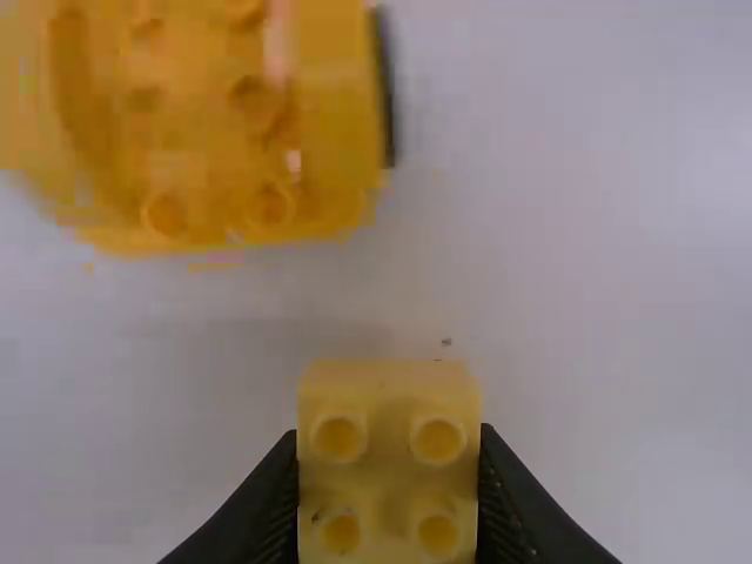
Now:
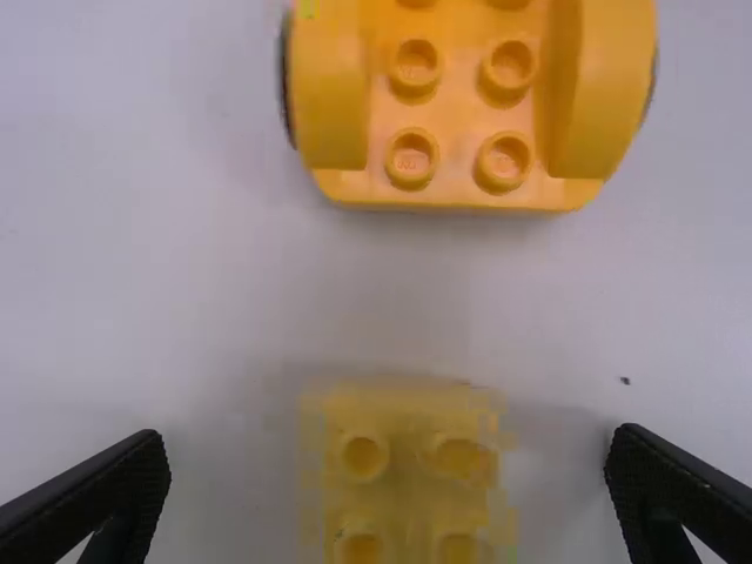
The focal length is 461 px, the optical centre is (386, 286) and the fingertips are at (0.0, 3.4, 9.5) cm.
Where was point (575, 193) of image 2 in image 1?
[344, 215]
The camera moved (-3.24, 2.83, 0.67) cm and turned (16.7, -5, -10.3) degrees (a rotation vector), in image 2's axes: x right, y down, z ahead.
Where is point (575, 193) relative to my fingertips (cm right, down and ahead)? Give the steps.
Match in image 1: (344, 215)
Lens distortion: small
With the camera's turn undone = (344, 215) rotated by (-16.7, 5, 10.3) degrees = (386, 347)
Shift in x = 386 - 575 = -189 px
Pixels from centre = 386 - 386 = 0 px
Depth = (focal length · move right - pixels from centre · move ahead) / shift = (461 · (-3.24) - 0 · 0.67) / (-189) = (-1493.64 - 0) / (-189) = -1493.64 / (-189) = 7.9 cm
Right of the camera = (x - centre x) · depth / focal length = (575 - 386) · 7.9 / 461 = 3.2 cm
Down from the camera = (y - centre y) · depth / focal length = (193 - 286) · 7.9 / 461 = -1.6 cm
From the fingertips = (right, down, depth) - fingertips = (3.2, -1.6, 7.9) - (0.0, 3.4, 9.5) = (3.2, -5.0, -1.6) cm
Would closing now pinch that exact spot? no
